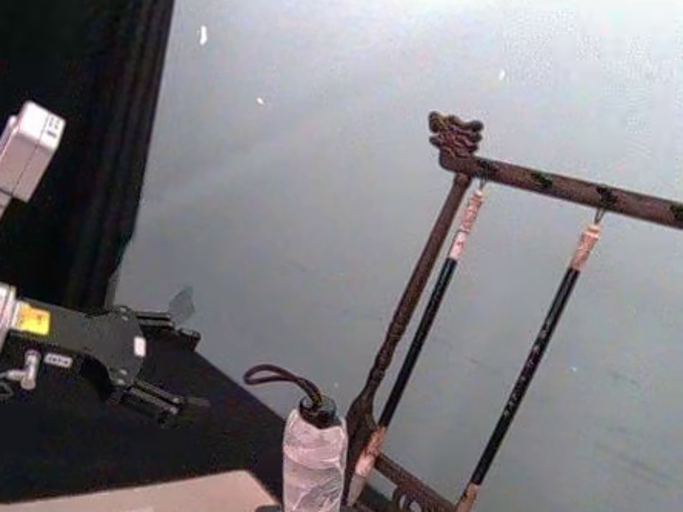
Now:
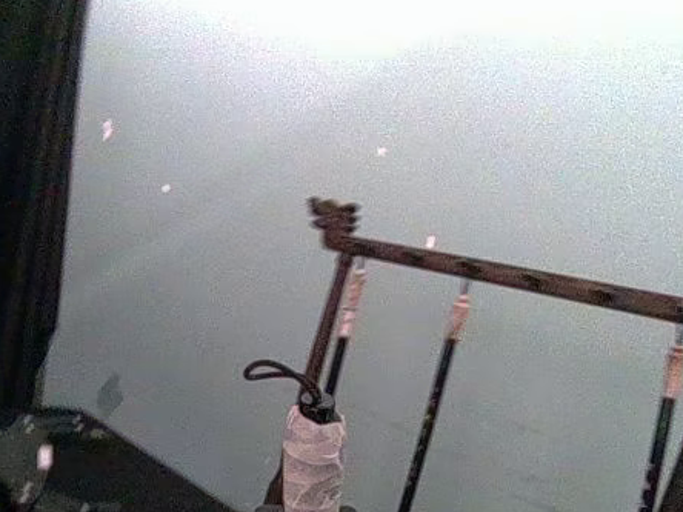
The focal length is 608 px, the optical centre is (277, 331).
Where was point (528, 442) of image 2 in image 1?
[627, 392]
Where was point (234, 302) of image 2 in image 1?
[323, 222]
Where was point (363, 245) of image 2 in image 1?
[487, 165]
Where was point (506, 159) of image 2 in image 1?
[651, 88]
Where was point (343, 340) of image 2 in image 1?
[452, 262]
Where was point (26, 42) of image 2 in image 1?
out of view
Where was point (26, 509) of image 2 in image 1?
[123, 392]
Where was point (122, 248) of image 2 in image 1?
[210, 159]
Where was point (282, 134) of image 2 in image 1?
[395, 48]
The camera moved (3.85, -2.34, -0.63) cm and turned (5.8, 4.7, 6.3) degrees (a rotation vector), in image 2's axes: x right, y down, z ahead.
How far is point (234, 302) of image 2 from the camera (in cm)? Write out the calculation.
In image 1: (323, 222)
Lens distortion: small
With the camera's turn undone = (323, 222) rotated by (-5.8, -4.7, -6.3) degrees = (264, 283)
Parallax in x = 264 - 234 = 30 px
Pixels from centre = 264 - 277 = -13 px
Depth = (focal length × move right - pixels from centre × move ahead) / parallax = (608 × 3.85 - (-13) × (-0.63)) / 30 = (2340.8 - 8.19) / 30 = 2332.61 / 30 = 77.8 cm
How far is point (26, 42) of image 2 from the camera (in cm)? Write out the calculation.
In image 1: out of view, so can't triangulate
Depth by eye ≈ 98.8 cm
